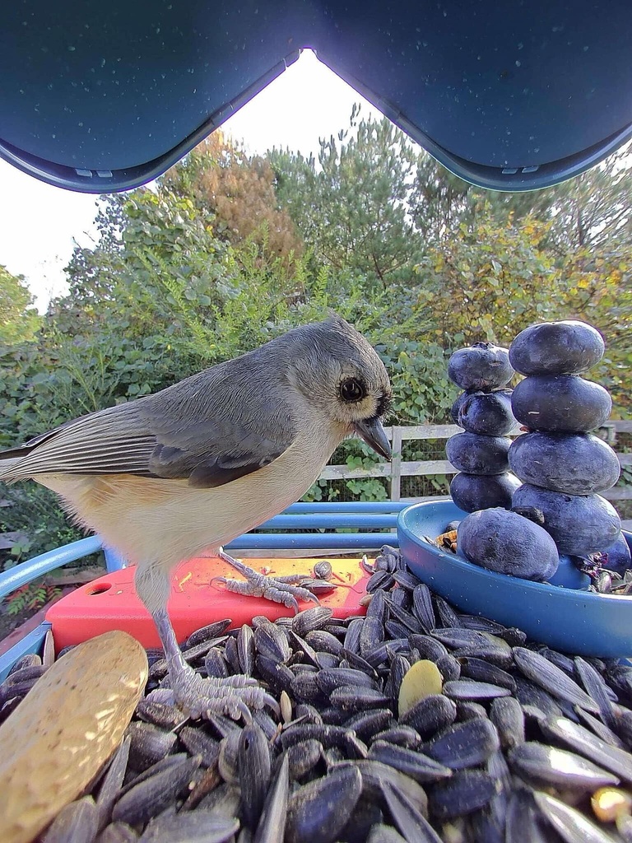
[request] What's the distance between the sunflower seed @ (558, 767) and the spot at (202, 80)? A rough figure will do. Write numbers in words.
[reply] Four inches
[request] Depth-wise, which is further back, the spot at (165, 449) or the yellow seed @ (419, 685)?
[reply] The spot at (165, 449)
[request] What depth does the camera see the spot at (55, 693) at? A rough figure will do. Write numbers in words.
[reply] Three inches
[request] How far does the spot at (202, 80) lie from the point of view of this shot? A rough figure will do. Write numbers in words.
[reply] Three inches
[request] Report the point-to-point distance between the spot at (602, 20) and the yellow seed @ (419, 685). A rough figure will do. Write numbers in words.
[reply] Four inches
